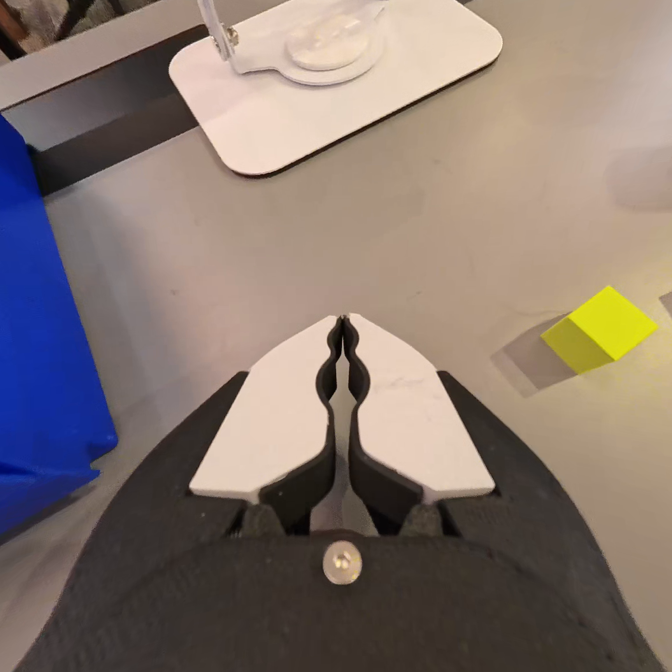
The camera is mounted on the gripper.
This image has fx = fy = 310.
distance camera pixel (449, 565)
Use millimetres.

47mm

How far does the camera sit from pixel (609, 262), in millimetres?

166mm

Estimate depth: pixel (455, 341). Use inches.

6.3in

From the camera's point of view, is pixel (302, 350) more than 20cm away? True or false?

False

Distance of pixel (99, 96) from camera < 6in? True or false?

False

